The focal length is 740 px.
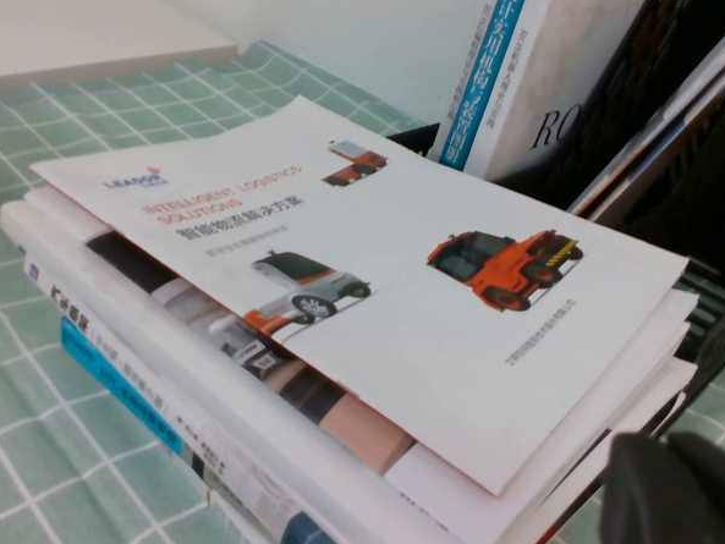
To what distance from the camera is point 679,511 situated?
0.087 meters

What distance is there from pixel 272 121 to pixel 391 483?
302 mm

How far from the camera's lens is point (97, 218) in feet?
1.243

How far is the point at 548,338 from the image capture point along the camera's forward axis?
1.086ft

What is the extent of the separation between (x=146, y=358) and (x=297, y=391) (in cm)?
8.3

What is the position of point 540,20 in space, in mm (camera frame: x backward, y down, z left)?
(-436, -147, -104)

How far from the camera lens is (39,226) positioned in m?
0.382

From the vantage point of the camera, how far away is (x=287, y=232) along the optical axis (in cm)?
38.6

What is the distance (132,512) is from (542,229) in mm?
259

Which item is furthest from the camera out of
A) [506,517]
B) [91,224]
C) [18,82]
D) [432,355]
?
[18,82]

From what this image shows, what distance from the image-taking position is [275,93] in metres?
0.884

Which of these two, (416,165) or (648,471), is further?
(416,165)

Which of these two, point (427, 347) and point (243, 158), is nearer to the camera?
point (427, 347)

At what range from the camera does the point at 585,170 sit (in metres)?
0.615

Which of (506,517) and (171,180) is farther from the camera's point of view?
(171,180)

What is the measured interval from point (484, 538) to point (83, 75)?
32.40 inches

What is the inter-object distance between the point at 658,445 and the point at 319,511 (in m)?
0.185

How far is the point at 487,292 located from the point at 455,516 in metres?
0.130

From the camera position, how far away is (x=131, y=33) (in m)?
1.005

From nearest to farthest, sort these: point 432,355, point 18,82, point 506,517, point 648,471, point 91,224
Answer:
1. point 648,471
2. point 506,517
3. point 432,355
4. point 91,224
5. point 18,82

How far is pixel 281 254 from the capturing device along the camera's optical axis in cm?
36.6

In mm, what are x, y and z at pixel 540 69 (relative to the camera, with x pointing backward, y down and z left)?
(-468, -128, -112)

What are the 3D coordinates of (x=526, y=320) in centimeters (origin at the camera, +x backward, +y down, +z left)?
(-34.0, 2.3, -7.5)
